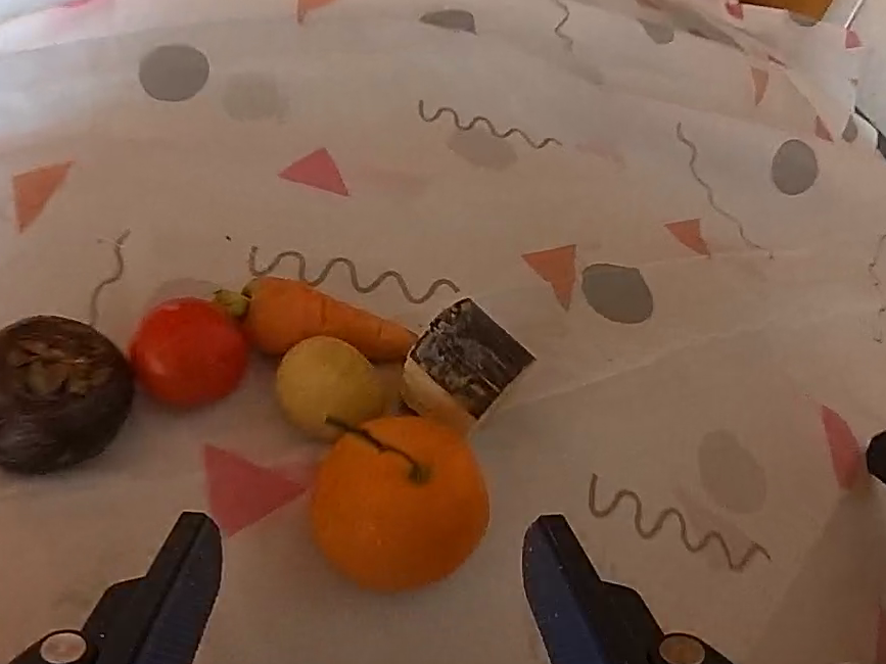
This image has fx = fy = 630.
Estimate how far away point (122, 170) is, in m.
0.210
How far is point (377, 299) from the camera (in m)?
0.198
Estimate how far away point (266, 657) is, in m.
0.131
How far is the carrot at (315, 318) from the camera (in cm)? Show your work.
True size: about 4.7 cm
Edges: (229, 313), (395, 323)
Size in pixels = sqrt((395 - 229)^2 + (323 - 313)^2) = 166 px
Distance from the camera = focal length * true size / size in pixels = 630 * 4.7 / 166 = 17.8 cm
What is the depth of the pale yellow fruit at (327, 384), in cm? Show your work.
True size: about 2.7 cm
Edges: (280, 406), (375, 364)
Size in pixels = sqrt((375 - 280)^2 + (406 - 364)^2) = 104 px
Distance from the camera = focal length * true size / size in pixels = 630 * 2.7 / 104 = 16.4 cm
